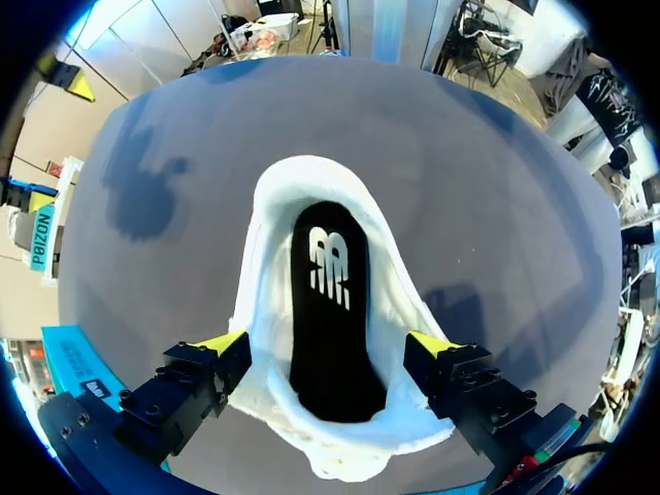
The range from the camera to pixel (x=233, y=112) is 0.243 m.
The range from the camera to pixel (x=475, y=326) is 0.182 m.
The range from the camera to pixel (x=248, y=318) is 0.109 m.
